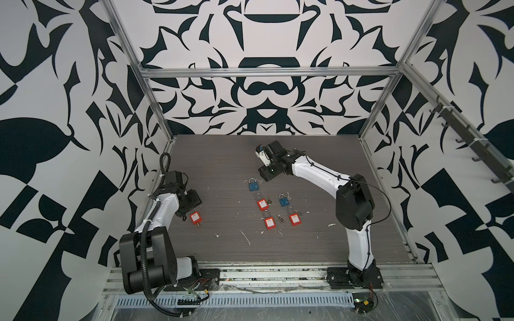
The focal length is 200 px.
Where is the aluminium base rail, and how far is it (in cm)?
(359, 278), 65.4 cm
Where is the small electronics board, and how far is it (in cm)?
(362, 300), 72.2 cm
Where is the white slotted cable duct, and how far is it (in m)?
(331, 300), 0.717 m
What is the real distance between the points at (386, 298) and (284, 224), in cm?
43.2
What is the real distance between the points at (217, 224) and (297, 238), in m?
0.350
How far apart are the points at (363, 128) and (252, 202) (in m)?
0.823
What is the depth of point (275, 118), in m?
1.189
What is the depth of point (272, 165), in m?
0.805
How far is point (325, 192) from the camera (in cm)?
59.8
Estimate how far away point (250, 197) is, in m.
0.981
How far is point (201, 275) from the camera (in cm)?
75.9
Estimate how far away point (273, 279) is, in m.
0.764
